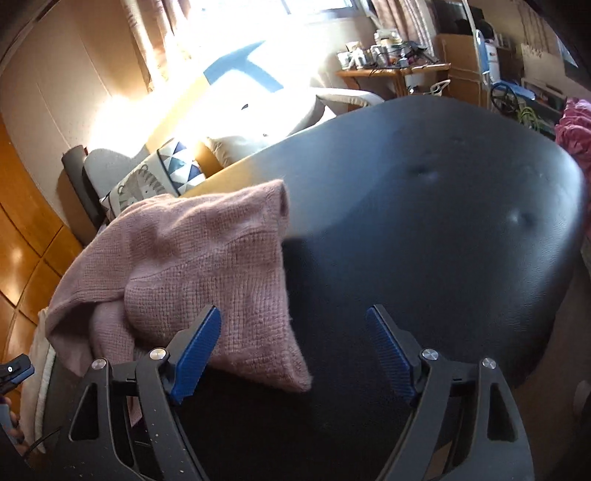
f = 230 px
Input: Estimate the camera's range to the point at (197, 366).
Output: 0.074 meters
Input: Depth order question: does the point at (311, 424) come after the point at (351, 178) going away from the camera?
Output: no
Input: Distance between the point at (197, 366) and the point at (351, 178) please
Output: 0.200 meters
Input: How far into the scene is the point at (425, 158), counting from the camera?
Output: 0.186 meters
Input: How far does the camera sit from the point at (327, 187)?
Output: 0.213 meters
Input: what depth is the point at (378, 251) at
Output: 0.140 meters
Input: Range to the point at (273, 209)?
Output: 0.147 meters
